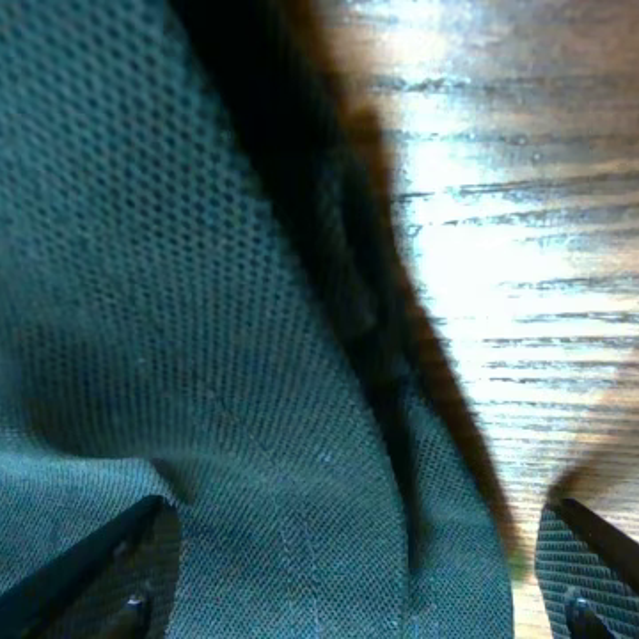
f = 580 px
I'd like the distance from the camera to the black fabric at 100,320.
7.1 cm
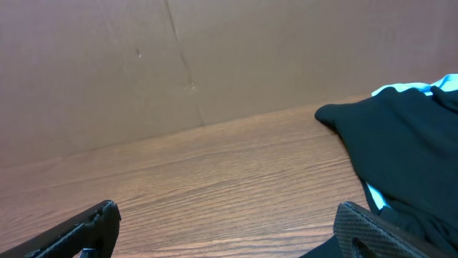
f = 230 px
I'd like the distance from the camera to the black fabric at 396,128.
38.3 cm
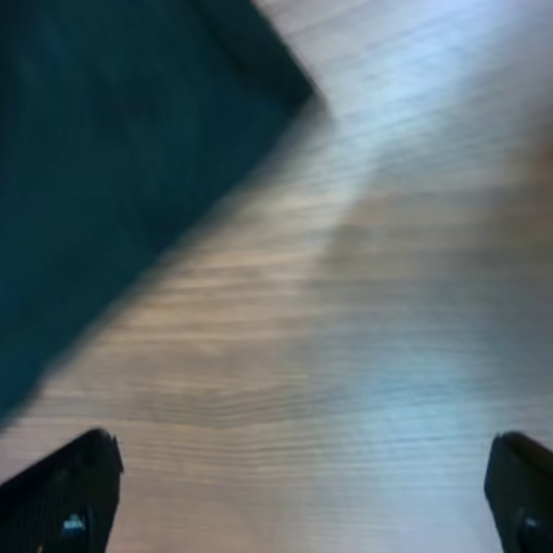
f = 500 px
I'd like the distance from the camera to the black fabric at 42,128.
19.3 cm
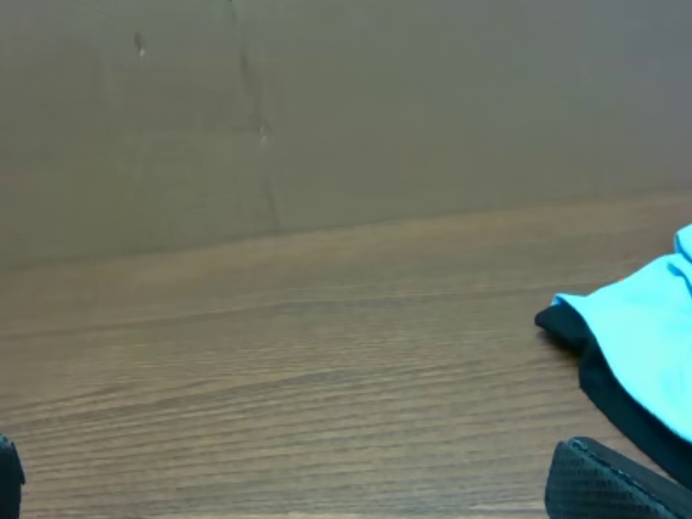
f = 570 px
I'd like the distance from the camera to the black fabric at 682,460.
28.7 cm
